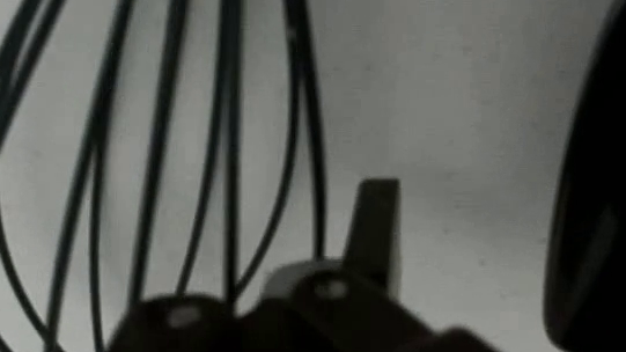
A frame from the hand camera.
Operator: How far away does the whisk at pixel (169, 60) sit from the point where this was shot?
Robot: 15.7 cm.
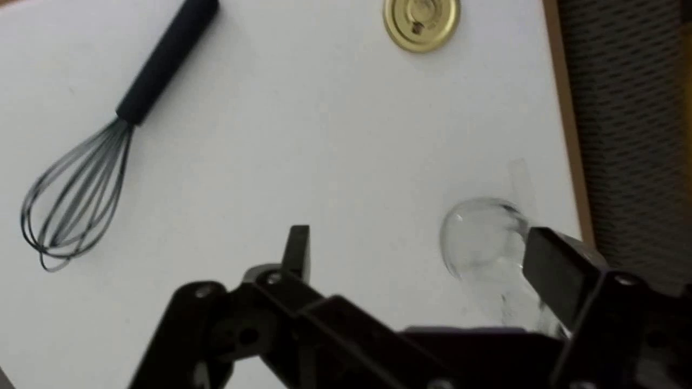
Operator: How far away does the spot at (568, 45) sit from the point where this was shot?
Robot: 44.6 cm.
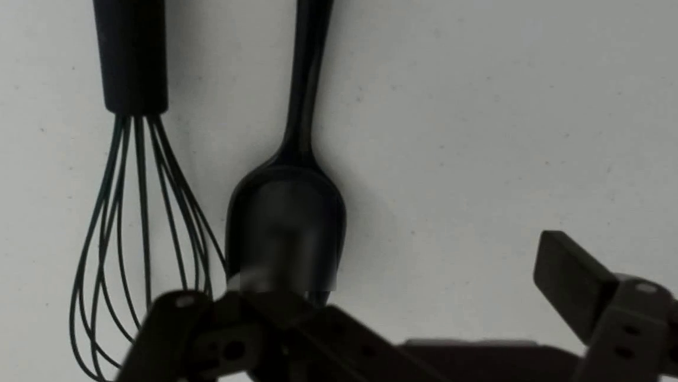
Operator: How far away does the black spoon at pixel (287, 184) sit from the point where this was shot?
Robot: 18.5 cm.
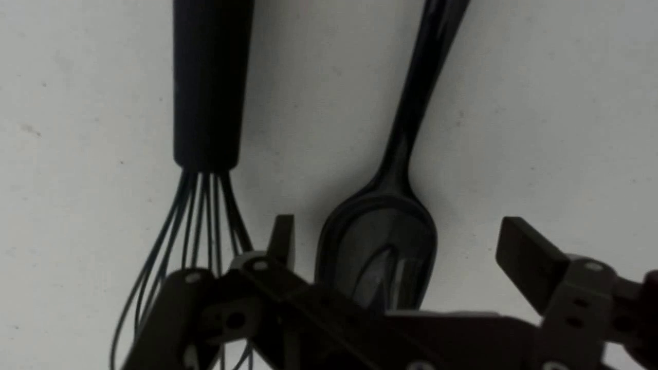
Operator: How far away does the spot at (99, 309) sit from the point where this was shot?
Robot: 19.7 cm.
